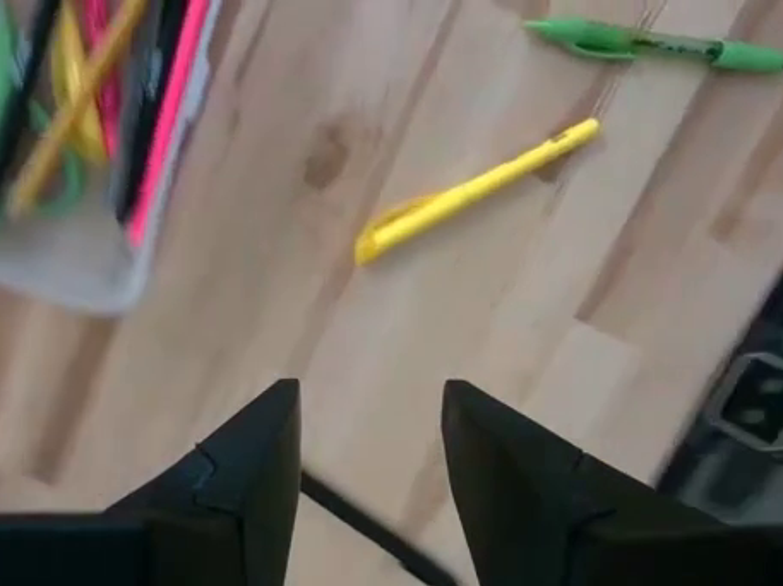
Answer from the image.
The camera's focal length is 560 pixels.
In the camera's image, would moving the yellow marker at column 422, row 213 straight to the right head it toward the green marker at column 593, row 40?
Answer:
Yes.
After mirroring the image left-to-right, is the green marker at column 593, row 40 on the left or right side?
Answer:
Left.
